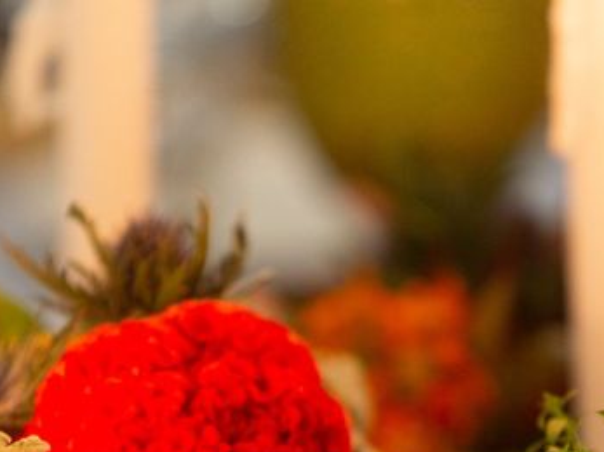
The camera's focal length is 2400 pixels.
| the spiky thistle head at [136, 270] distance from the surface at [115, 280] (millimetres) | 6 |
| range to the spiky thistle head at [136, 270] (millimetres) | 590 |
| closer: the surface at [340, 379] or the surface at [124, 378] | surface at [124, 378] |
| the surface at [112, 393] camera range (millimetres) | 524 |
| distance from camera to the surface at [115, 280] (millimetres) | 591 |
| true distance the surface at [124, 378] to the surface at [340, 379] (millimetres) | 157 |
